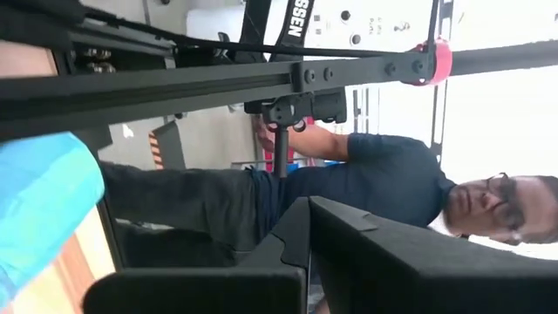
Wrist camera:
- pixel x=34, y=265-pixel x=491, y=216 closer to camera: Pixel x=34, y=265
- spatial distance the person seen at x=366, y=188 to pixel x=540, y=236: 14.4 inches
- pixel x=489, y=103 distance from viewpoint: 91.2 inches
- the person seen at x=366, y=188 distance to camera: 26.7 inches
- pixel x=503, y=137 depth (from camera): 90.4 inches
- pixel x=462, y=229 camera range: 25.7 inches
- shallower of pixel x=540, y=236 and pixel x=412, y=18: Pixel x=540, y=236
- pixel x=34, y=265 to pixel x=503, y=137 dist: 114.8 inches
